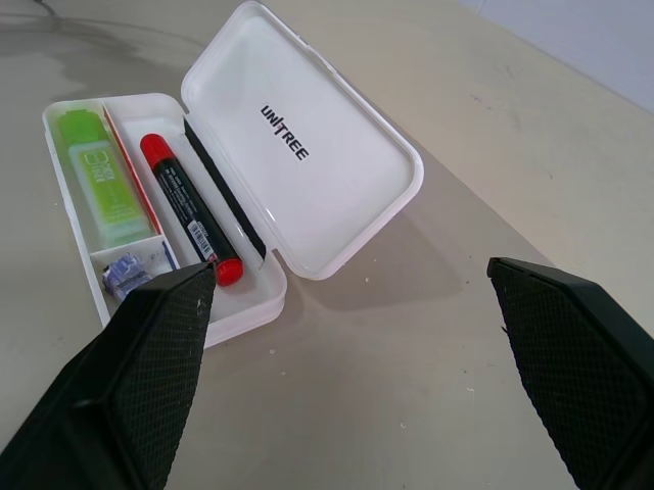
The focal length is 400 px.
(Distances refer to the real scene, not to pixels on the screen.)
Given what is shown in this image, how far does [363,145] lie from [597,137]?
0.399 metres

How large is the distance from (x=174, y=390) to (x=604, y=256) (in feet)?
1.147

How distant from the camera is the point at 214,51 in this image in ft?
0.976

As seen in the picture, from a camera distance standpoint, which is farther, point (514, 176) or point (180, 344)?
point (514, 176)

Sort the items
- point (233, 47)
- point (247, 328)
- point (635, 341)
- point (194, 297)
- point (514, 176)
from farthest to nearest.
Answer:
point (514, 176) > point (233, 47) > point (247, 328) > point (194, 297) > point (635, 341)

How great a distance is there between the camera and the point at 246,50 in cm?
28.5

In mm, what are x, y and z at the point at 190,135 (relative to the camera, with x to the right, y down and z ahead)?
(-95, -78, 290)

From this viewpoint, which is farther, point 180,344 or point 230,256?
point 230,256

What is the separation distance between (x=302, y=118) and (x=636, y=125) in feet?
1.650

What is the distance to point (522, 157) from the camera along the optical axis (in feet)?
1.327

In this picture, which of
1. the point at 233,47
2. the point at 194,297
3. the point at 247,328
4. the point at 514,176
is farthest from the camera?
the point at 514,176

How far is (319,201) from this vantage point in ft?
0.754

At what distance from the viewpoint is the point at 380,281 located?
0.250m

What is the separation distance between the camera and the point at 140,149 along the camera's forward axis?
28.0cm

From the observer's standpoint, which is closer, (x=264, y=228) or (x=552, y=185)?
(x=264, y=228)

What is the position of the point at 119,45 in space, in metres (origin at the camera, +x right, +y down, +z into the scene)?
(-0.192, -0.187, 0.378)

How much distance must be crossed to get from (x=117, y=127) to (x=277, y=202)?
0.142 meters

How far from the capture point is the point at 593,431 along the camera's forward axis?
0.066 meters

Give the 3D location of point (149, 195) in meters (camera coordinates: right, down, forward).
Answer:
(-0.110, -0.031, 0.257)

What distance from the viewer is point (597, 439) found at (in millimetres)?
65

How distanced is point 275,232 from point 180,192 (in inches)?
2.39

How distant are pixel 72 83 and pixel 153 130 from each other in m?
0.099

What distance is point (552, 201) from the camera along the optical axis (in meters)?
0.358
